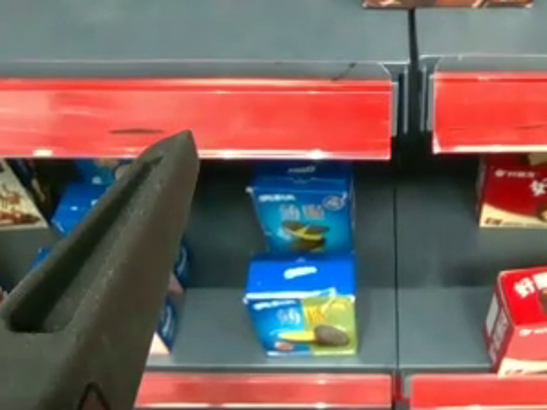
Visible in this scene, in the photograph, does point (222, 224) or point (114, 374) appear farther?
point (222, 224)

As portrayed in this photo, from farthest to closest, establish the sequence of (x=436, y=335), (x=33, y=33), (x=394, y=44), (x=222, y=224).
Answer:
(x=222, y=224)
(x=436, y=335)
(x=33, y=33)
(x=394, y=44)

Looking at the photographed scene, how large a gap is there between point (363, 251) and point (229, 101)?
0.43 m

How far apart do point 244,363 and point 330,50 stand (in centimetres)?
40.4

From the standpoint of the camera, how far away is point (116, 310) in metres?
0.09

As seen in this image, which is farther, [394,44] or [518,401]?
[518,401]

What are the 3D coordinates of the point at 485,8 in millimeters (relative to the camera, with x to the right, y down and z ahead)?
(104, -97, 275)

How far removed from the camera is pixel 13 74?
11.97 inches

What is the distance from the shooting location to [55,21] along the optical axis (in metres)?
0.32

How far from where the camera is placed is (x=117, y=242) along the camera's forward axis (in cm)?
9.8

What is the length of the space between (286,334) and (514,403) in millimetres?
246

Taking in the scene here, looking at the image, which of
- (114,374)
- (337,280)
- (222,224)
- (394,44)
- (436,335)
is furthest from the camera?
(222,224)

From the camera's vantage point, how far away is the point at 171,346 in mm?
629

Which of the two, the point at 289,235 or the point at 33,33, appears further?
the point at 289,235

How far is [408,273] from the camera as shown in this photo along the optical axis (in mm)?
649

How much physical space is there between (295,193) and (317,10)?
0.28m

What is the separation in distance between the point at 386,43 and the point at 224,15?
0.282ft

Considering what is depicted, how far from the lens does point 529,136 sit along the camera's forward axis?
25.9 centimetres

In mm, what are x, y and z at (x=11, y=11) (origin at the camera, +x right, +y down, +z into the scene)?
(-132, -100, 332)

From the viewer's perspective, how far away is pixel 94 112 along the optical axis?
0.29 meters

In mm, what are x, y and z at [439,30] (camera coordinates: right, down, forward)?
(79, -83, 270)

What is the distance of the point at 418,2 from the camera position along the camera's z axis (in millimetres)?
279

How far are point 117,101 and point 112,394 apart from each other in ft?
0.69
